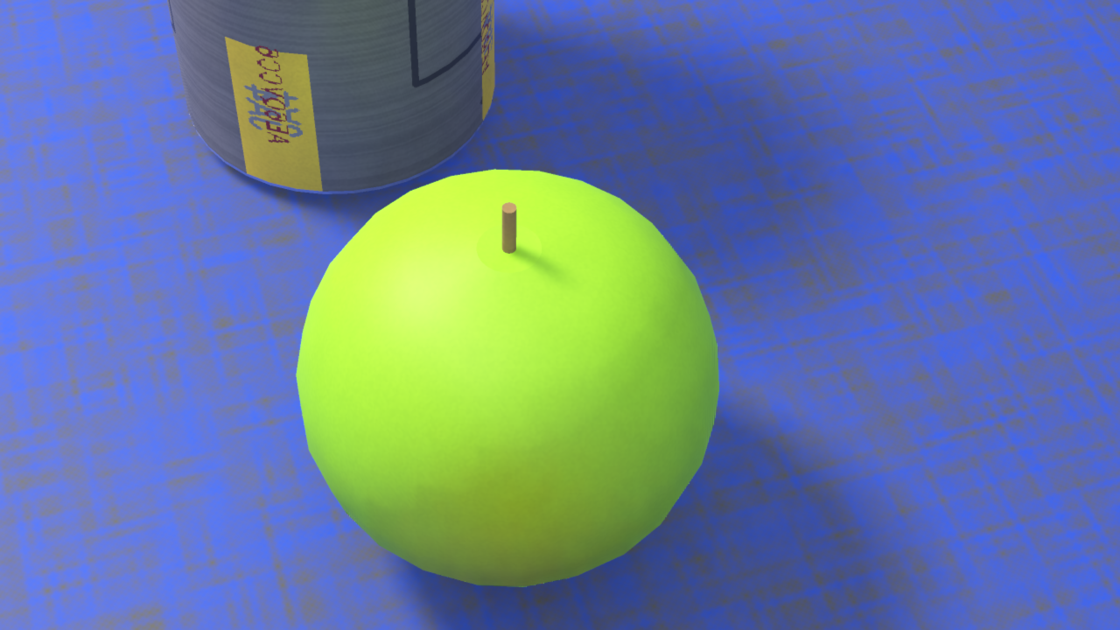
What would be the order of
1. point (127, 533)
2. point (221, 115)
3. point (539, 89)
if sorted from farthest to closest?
point (539, 89) > point (221, 115) > point (127, 533)

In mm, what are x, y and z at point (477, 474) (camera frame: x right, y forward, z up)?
(-14, 300, -27)

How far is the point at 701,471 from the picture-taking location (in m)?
0.367

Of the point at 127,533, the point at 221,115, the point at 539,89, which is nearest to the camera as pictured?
the point at 127,533

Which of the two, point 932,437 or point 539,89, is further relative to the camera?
point 539,89

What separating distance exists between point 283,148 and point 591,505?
133mm

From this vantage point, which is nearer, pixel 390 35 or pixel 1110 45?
pixel 390 35

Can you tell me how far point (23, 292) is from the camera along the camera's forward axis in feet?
1.290

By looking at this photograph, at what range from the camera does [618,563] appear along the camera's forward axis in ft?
1.157

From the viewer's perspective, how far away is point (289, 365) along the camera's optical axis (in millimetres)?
382

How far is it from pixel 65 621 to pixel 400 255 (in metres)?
0.101

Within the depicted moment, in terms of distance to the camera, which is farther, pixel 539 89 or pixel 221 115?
pixel 539 89

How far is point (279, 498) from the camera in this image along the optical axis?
0.360m

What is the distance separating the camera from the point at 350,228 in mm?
407

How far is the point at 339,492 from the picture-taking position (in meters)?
0.321

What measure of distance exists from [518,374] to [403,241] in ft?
0.113

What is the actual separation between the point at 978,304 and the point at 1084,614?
0.258 ft

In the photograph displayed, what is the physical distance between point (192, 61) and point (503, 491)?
14.7 centimetres

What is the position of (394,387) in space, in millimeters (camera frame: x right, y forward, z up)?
(-28, 302, -12)

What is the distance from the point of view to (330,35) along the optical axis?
1.220ft

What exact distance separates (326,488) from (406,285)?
2.83 inches

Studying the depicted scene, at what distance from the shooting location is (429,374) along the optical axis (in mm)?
299

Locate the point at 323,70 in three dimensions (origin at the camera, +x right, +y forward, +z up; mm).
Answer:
(-50, 379, 52)
